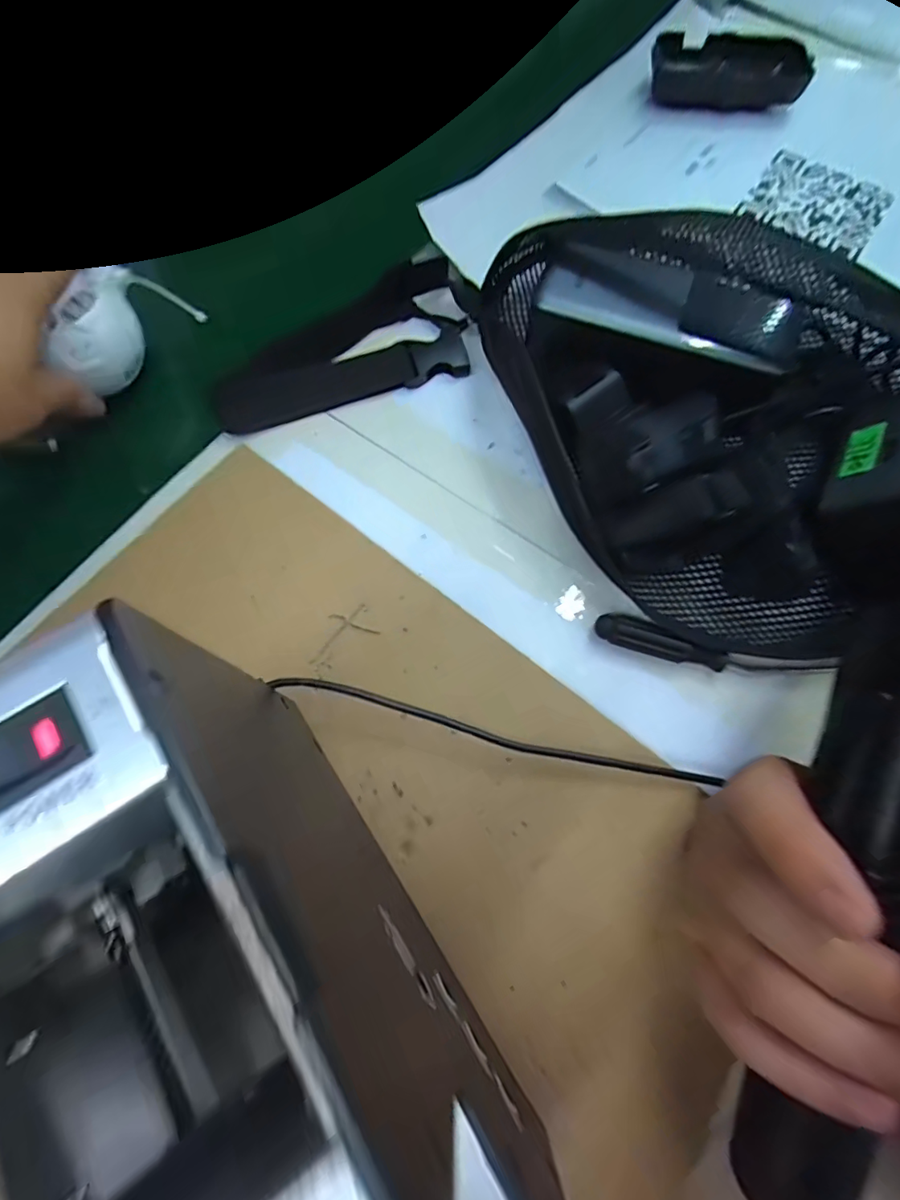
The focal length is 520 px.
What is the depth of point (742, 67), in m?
0.371
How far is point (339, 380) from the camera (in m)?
0.290
